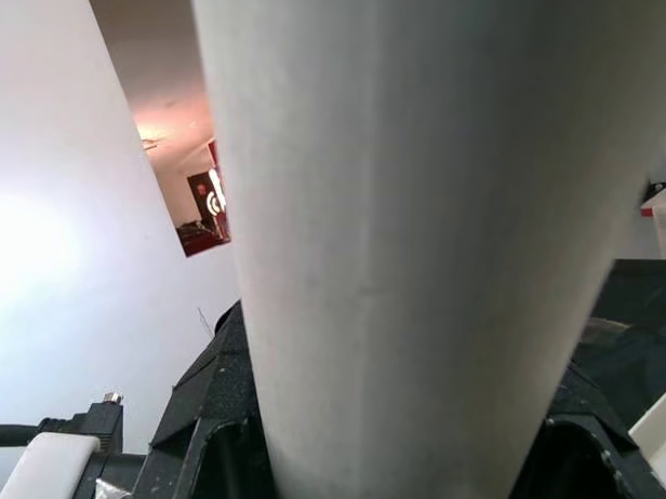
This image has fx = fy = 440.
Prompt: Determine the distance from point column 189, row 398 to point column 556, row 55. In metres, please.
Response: 0.063 meters

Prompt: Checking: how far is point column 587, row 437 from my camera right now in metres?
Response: 0.060 meters

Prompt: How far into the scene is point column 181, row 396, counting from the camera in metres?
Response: 0.067 meters

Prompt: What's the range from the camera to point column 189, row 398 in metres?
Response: 0.065 meters

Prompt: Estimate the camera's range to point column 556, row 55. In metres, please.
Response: 0.040 meters

